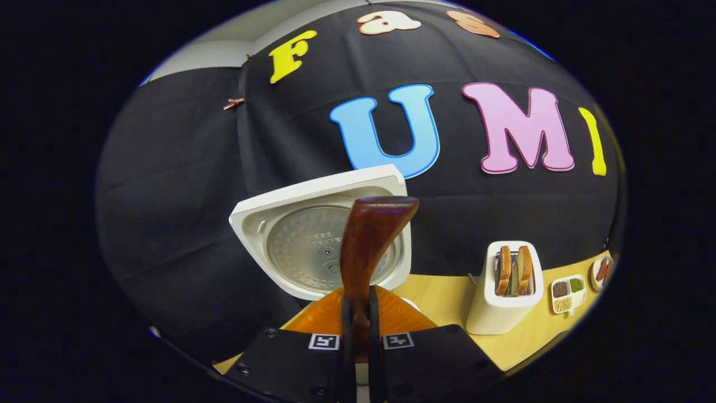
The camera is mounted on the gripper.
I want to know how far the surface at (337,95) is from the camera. Estimated at 0.48 m.
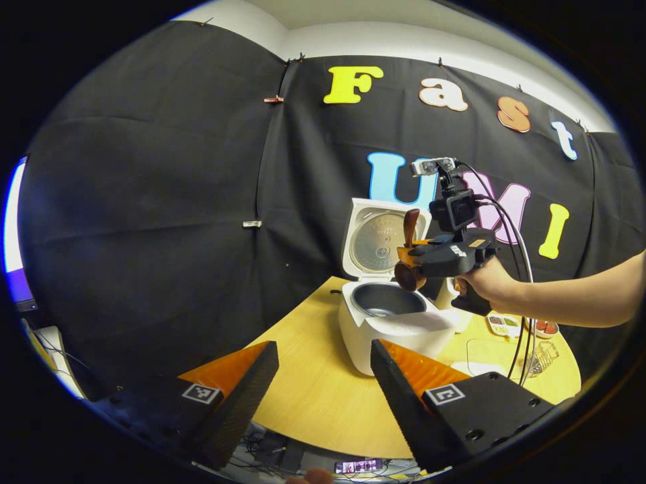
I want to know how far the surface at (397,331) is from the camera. Estimated at 0.36 m.
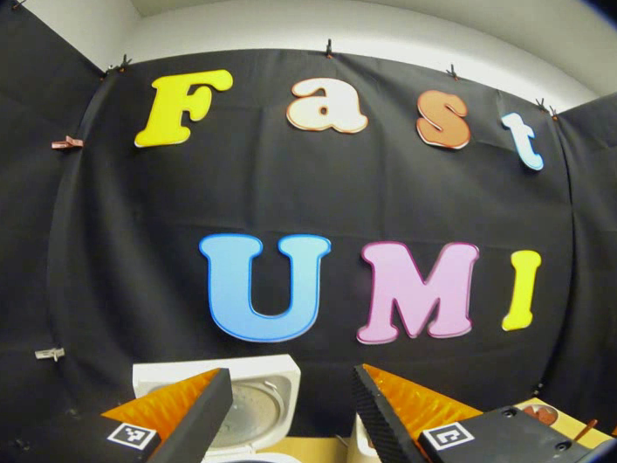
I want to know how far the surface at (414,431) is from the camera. Estimated at 0.07 m.
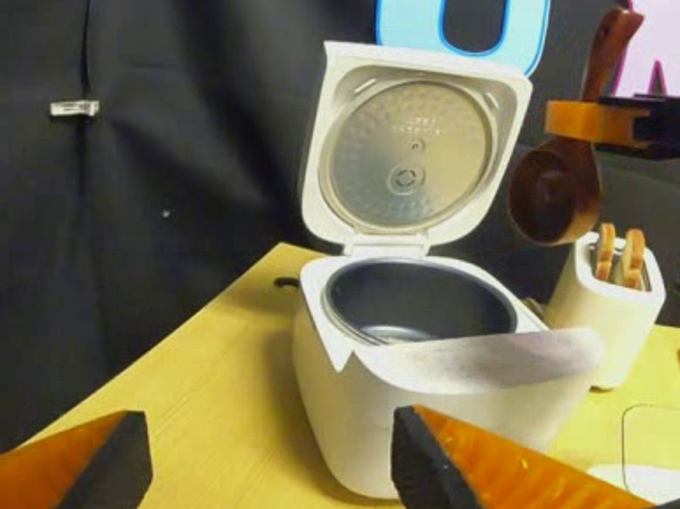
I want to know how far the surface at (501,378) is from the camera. Estimated at 0.42 m.
